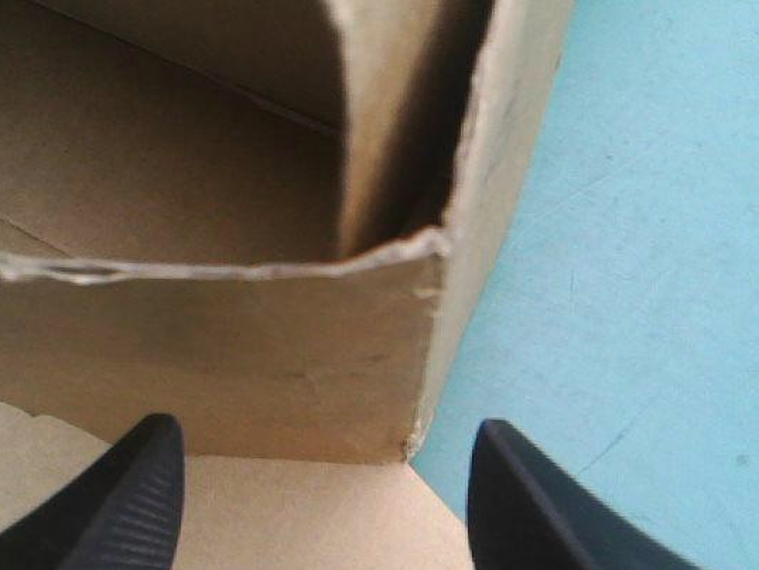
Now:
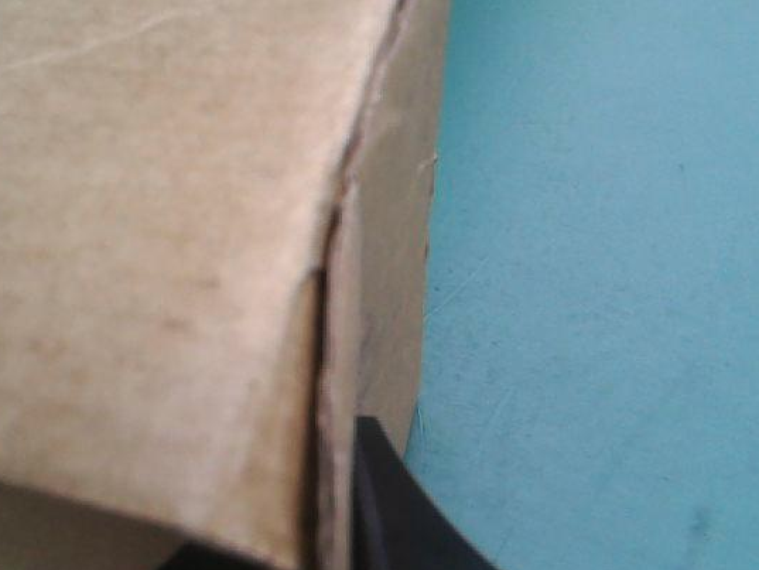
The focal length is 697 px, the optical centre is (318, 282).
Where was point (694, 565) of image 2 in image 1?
out of view
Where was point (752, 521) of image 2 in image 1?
out of view
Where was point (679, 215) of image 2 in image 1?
out of view
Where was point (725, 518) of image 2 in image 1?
out of view
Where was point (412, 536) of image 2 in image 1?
on the gripper
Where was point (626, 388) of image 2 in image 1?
out of view
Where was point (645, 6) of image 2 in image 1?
out of view
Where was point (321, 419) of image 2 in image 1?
moved
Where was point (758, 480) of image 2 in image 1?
out of view
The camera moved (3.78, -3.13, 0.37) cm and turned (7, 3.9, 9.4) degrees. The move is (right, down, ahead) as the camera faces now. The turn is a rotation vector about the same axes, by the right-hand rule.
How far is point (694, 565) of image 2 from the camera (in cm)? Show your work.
Match in image 1: out of view, so can't triangulate
Depth by eye ≈ 22.6 cm
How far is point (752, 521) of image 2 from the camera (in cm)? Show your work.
Match in image 1: out of view, so can't triangulate
Depth by eye ≈ 23.0 cm
